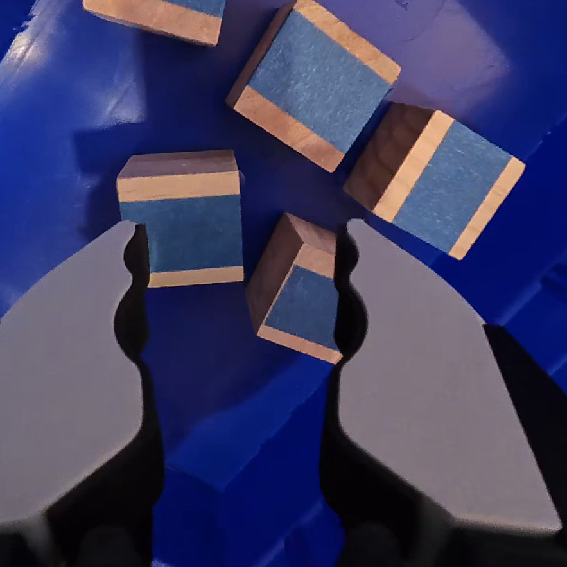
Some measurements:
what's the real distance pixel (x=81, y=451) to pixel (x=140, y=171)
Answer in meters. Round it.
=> My estimate is 0.11 meters.
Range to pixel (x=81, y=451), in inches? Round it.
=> The camera is 3 inches from pixel (x=81, y=451).
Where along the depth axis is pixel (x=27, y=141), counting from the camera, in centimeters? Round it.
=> 18 centimeters.
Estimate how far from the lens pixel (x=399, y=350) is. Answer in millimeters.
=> Close to 90 millimeters.
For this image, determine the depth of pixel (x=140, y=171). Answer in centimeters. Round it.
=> The camera is 16 centimeters from pixel (x=140, y=171).
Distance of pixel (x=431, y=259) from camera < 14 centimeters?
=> No
